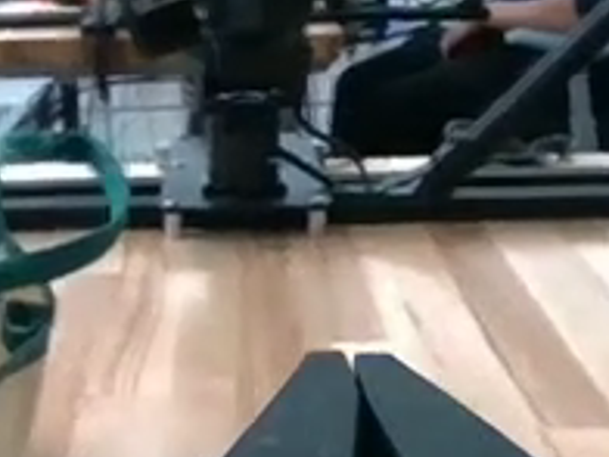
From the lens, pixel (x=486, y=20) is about 205.4 cm away.
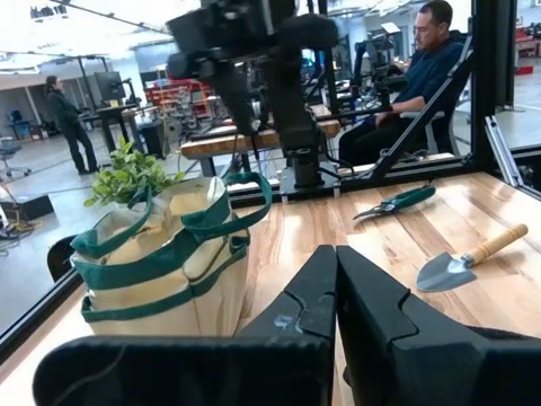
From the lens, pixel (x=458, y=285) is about 41.3 cm away.
